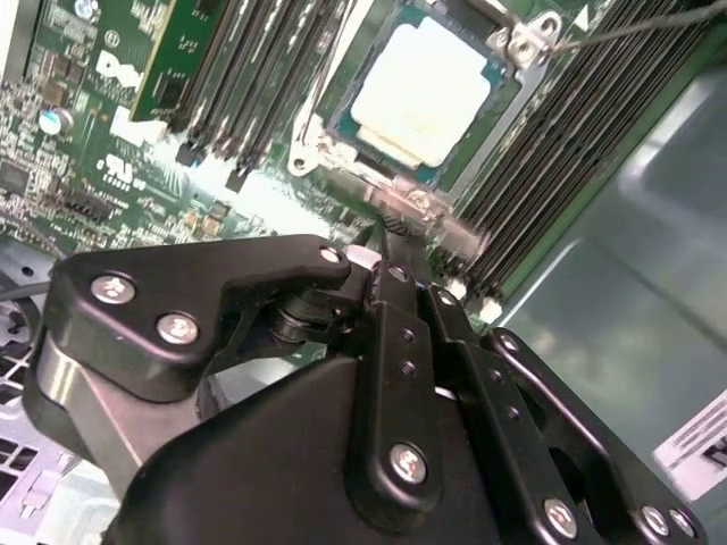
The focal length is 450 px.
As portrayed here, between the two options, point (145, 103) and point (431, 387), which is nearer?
point (431, 387)

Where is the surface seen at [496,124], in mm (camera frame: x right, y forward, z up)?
(55, 182, 59)

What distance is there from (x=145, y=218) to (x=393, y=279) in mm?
130

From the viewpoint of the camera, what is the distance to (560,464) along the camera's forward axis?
0.321 feet

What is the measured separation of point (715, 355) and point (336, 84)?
0.15m

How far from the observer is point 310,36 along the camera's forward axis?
0.546 feet

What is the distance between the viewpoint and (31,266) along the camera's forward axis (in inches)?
8.69

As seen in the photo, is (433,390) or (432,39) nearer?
(433,390)

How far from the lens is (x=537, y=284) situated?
21.0 centimetres

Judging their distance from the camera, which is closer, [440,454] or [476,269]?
[440,454]

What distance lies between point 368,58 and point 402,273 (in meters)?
0.09

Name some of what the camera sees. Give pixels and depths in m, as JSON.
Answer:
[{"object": "cpu", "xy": [426, 92], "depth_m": 0.170}, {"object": "thin locking lever", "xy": [636, 27], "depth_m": 0.167}]

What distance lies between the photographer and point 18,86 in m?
0.17

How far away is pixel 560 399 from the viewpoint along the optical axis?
0.341 feet

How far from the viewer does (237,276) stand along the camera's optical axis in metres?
0.09

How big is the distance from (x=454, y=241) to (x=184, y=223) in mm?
120

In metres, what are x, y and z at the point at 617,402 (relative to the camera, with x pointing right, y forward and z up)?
(0.083, 0.145, -0.043)

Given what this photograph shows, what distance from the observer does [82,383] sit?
6.6 centimetres
